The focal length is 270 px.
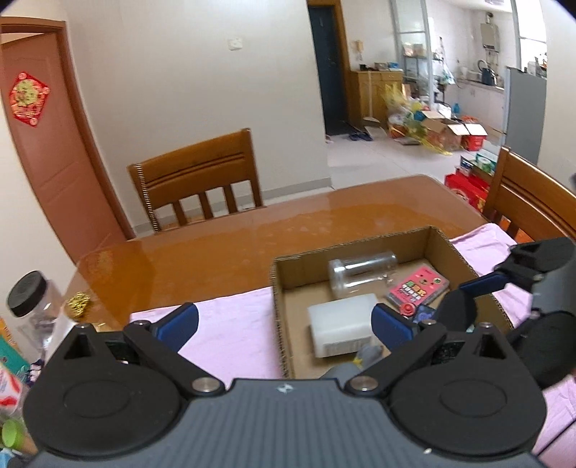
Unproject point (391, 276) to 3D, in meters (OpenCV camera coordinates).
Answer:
(0.152, 0.048, 0.361)

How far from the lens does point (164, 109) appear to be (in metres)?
1.620

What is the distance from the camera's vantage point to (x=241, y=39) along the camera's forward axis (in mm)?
1445

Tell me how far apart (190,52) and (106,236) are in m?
1.478

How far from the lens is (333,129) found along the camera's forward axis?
3577mm

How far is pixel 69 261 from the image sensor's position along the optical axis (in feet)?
3.755

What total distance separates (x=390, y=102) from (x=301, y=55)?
2.147 m

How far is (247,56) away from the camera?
60.25 inches

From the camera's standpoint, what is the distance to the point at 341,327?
273mm

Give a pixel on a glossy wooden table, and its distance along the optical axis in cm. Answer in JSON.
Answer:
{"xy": [252, 245], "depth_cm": 50.7}

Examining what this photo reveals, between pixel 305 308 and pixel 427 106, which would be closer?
pixel 305 308

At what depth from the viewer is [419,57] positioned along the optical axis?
2.886 metres

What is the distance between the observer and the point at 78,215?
1.397 m

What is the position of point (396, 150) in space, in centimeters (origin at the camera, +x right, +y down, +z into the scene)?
(129.1, -106.0, 278.3)

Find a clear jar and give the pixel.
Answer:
(362, 272)

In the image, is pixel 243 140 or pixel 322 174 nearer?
pixel 243 140

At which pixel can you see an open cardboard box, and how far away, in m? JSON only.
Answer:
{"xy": [360, 252], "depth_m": 0.366}

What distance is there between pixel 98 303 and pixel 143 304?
0.123 meters

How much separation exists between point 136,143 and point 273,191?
3.877 ft

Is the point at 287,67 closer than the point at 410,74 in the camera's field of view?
Yes

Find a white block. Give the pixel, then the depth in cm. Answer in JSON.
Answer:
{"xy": [340, 322], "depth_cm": 27.8}

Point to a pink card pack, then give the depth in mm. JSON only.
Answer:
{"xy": [418, 288], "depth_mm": 335}
